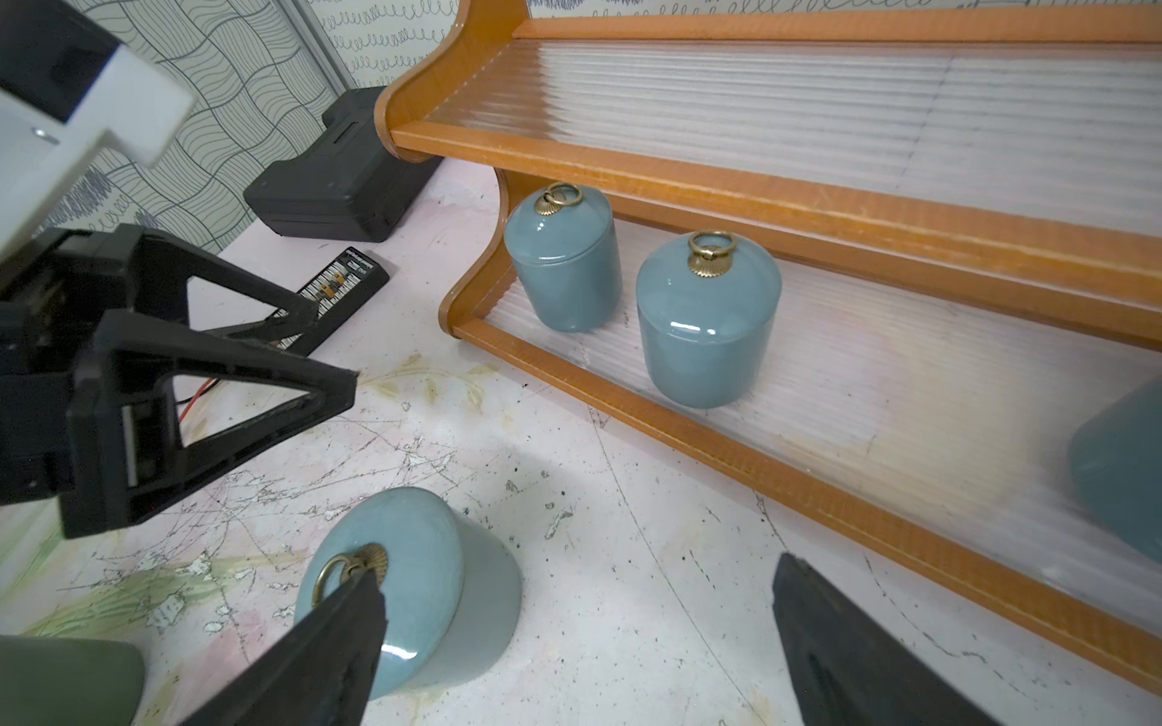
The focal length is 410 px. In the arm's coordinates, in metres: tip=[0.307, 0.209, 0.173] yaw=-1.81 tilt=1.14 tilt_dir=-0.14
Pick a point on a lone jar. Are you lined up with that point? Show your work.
Lone jar: at (410, 585)
Going straight down, the gripper lands at: (637, 648)
Error right in the picture ≈ -0.087 m
Error up in the picture ≈ 0.014 m
Picture right, in the arm's axes = (cos(yaw), sin(yaw)) = (cos(-1.81), sin(-1.81)) = (-0.237, -0.972)
Picture up, in the arm's axes = (-sin(yaw), cos(yaw)) = (0.972, -0.237)
Move = error right · picture right + error up · picture up = -0.087 · (-0.237, -0.972) + 0.014 · (0.972, -0.237) = (0.034, 0.081) m
Goal = tip + move = (0.307, 0.209) + (0.034, 0.081) = (0.341, 0.290) m
Distance to move = √(0.034² + 0.081²) = 0.088 m
Lined up (within 0.02 m)? 0.088 ≥ 0.02, so no
